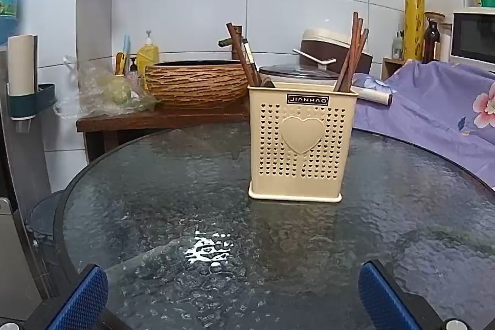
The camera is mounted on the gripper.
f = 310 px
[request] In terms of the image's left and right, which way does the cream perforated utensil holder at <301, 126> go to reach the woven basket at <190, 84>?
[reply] left
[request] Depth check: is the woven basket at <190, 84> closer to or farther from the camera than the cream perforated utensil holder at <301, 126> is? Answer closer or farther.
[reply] farther
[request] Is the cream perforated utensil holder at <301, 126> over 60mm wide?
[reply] yep
